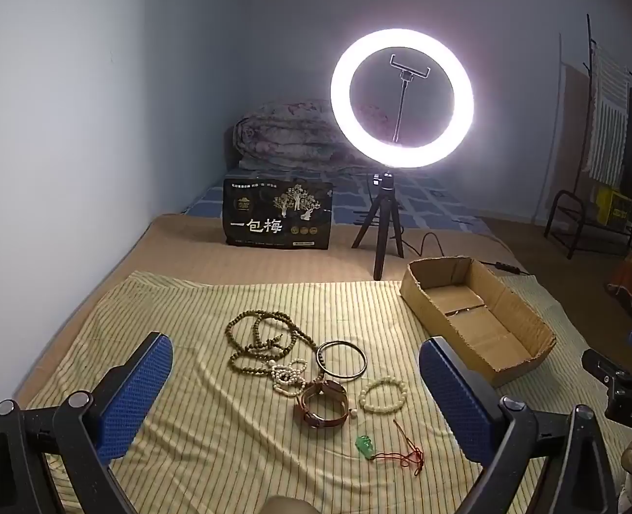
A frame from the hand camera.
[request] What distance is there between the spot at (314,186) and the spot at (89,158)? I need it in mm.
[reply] ~465 mm
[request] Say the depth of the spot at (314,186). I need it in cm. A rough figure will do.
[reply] ~62 cm
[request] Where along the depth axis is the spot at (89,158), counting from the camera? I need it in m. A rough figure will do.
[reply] ~0.42 m
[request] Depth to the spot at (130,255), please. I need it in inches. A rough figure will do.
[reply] ~23 in
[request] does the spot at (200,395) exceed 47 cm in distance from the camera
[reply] no
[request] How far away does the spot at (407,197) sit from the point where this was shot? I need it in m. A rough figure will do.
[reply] ~1.12 m
